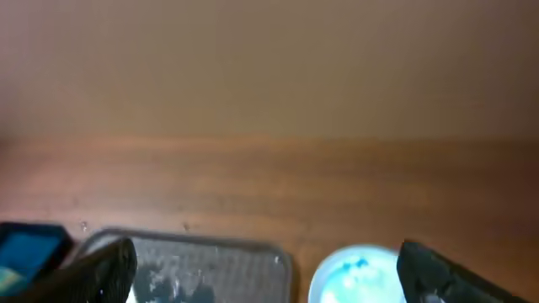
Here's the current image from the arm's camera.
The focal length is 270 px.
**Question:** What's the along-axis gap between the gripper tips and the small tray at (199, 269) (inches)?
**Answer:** About 10.4 inches along the axis.

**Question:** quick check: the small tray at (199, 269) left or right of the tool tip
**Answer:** For the small tray at (199, 269), it's left.

